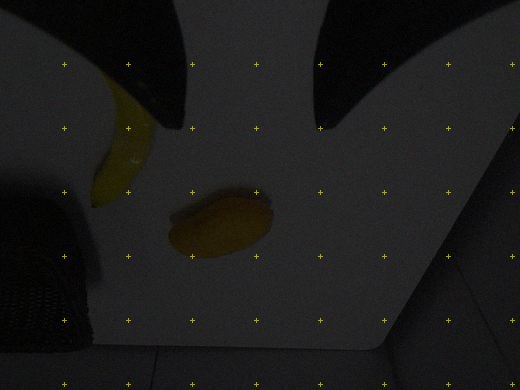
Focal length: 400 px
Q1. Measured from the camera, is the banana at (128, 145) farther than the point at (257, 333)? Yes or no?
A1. No.

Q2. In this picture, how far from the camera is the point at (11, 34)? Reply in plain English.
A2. In camera coordinates, the point at (11, 34) has a depth of 12.4 in.

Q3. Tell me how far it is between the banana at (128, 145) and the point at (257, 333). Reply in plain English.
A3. distance from the banana at (128, 145) to the point at (257, 333) is roughly 15.3 in

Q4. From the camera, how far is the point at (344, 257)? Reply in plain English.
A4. The camera is separated from the point at (344, 257) by 19.7 in.

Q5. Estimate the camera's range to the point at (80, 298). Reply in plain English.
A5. The distance between the lens and the point at (80, 298) is 17.4 in.

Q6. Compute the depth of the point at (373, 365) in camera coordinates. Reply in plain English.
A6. Relative to the camera, the point at (373, 365) sits at a depth of 26.2 in.

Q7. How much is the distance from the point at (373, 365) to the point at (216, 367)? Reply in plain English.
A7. In the real scene, the point at (373, 365) and the point at (216, 367) are separated by 10.2 in, point to point.

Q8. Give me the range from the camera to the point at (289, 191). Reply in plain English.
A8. The camera is separated from the point at (289, 191) by 16.7 in.

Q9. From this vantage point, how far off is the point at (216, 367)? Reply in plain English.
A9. Seen from the camera, the point at (216, 367) lies at a depth of 25.5 in.

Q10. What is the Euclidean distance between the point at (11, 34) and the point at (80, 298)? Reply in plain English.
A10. The actual distance between the point at (11, 34) and the point at (80, 298) is close to 10.6 in.

